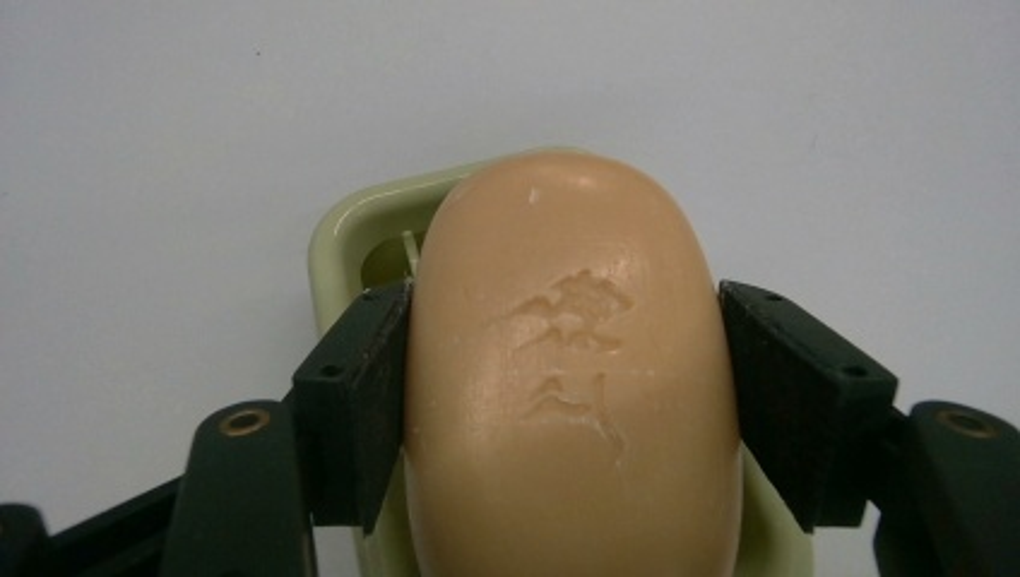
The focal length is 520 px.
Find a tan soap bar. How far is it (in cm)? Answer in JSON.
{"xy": [571, 443], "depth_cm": 7.4}
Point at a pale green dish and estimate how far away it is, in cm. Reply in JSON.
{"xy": [369, 234], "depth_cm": 13.9}
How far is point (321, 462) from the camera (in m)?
0.069
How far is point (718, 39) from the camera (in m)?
0.217
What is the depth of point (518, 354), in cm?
7.9
